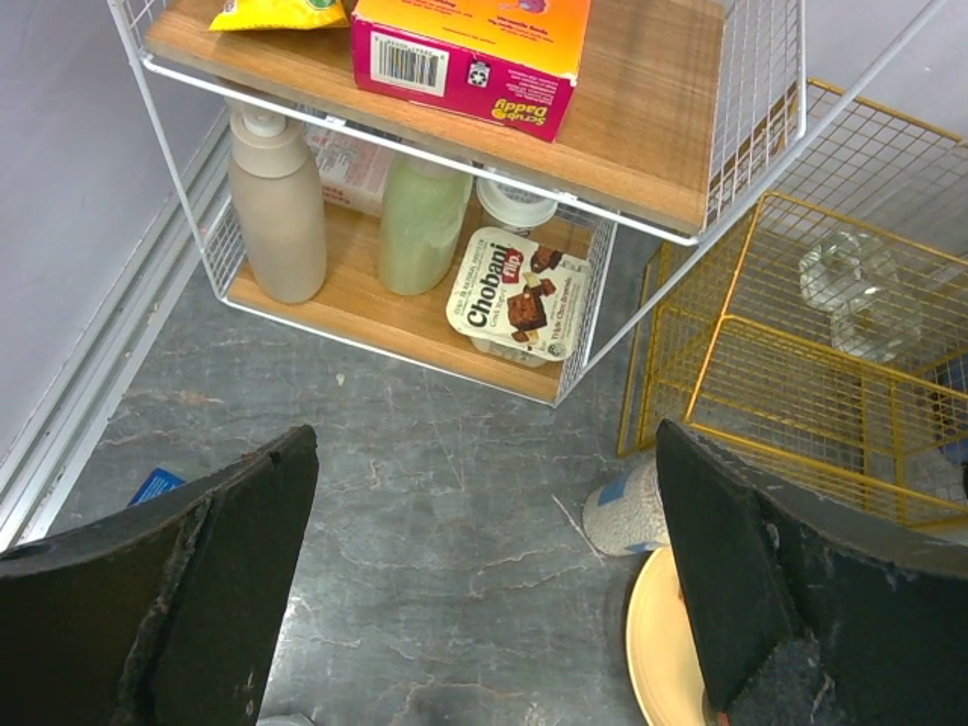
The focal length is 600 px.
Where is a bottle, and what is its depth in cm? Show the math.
Pixel: (274, 177)
Opposite edges: (236, 211), (321, 194)
Size in the image = √((321 − 236)² + (211 − 194)²) = 87 px
Physical size ≈ 5.8 cm
Depth = focal length × physical size / size in the image = 600 × 5.8 / 87 = 40.0 cm
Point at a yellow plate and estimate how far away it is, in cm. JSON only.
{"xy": [660, 649], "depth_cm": 45.6}
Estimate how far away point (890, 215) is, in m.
0.66
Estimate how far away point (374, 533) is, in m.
0.45
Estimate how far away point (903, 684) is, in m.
0.06
